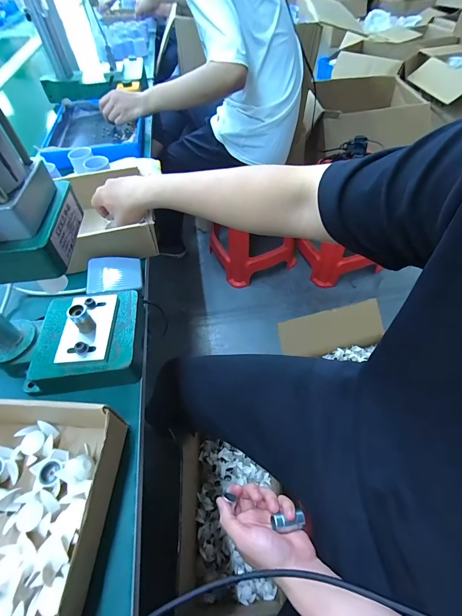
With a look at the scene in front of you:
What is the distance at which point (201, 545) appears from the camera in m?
0.769

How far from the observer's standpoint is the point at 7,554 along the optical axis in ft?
0.890

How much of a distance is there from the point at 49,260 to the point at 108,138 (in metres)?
0.722

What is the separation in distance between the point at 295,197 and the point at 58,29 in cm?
98.7

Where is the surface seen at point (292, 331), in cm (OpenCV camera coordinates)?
(22.6, 8.6, 108.8)

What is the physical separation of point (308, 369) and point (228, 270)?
3.132 feet

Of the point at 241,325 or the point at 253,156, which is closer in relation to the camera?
the point at 253,156

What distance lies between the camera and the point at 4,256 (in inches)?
8.84

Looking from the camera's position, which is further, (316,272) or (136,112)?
(316,272)

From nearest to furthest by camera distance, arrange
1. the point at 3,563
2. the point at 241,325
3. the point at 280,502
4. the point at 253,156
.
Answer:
1. the point at 3,563
2. the point at 280,502
3. the point at 253,156
4. the point at 241,325

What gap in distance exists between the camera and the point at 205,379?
533mm

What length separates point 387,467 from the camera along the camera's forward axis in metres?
0.331

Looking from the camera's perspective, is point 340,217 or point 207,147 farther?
point 207,147

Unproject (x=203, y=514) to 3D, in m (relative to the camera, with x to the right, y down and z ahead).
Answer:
(-0.075, 0.558, 0.806)

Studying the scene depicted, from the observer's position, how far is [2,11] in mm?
1690

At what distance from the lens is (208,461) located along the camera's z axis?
0.904m

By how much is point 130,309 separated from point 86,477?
203 millimetres

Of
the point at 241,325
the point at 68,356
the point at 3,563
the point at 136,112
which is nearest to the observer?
the point at 3,563

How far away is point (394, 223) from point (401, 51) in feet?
8.191

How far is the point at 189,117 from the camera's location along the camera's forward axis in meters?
1.071

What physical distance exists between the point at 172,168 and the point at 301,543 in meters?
1.131

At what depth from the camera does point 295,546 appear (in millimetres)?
366

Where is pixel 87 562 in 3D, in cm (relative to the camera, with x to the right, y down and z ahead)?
(-13.6, 24.1, 28.2)
